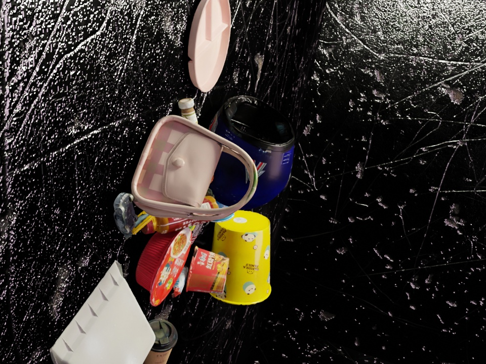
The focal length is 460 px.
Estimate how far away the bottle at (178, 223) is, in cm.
101.1
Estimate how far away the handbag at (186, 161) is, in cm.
90.1
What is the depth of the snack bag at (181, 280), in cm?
132.6
